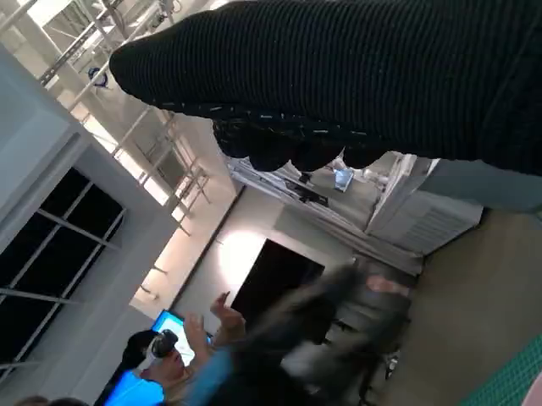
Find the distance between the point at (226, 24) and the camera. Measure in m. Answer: Estimated at 0.074 meters.
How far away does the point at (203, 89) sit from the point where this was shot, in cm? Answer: I'd estimate 7.8 centimeters.
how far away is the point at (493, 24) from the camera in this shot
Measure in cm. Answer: Estimated at 5.4 centimeters.
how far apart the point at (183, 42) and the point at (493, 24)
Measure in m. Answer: They're about 0.061 meters apart.
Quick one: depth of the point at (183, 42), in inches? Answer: Depth: 3.0 inches.
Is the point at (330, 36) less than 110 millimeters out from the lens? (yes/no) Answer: yes
